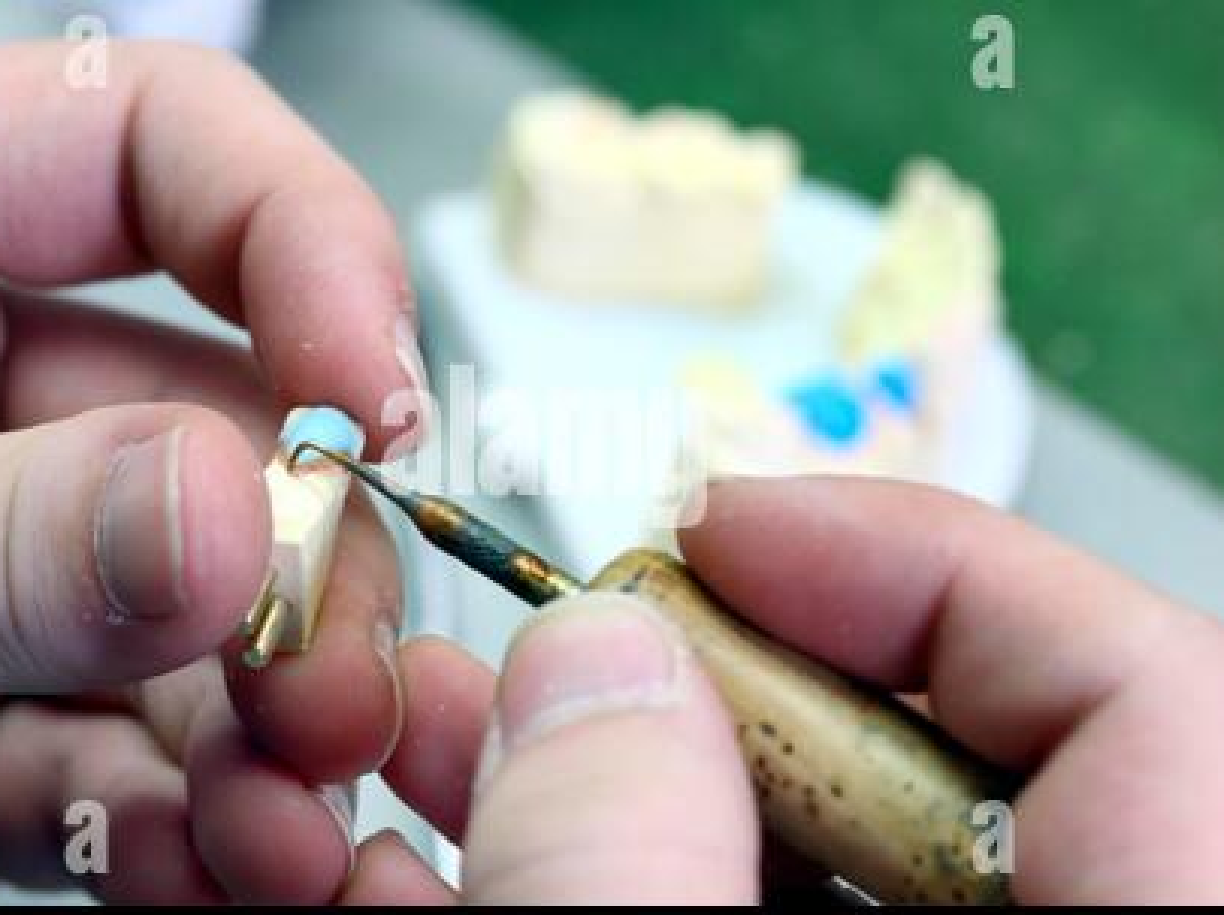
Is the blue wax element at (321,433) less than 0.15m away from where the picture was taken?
nope

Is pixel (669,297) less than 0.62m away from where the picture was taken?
yep

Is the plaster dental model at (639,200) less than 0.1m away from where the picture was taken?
nope

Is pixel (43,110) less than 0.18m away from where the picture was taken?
nope

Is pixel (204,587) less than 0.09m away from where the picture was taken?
nope

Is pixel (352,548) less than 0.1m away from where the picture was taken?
nope

